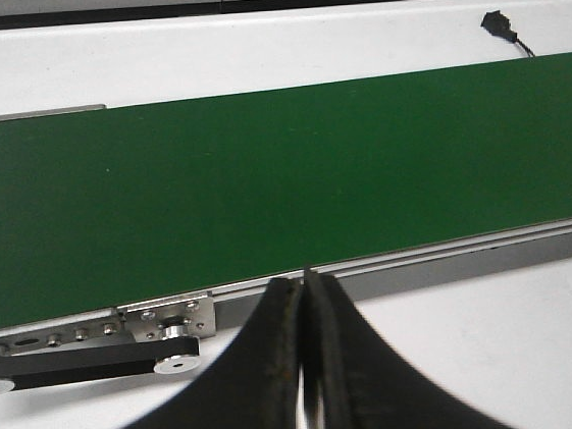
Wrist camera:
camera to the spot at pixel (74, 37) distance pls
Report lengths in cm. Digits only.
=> 49.4
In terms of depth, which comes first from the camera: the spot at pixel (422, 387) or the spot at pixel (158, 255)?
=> spot at pixel (422, 387)
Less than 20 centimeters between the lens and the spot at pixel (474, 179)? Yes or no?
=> no
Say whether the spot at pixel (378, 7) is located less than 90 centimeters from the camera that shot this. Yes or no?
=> yes
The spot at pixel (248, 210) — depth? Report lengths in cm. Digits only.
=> 32.1
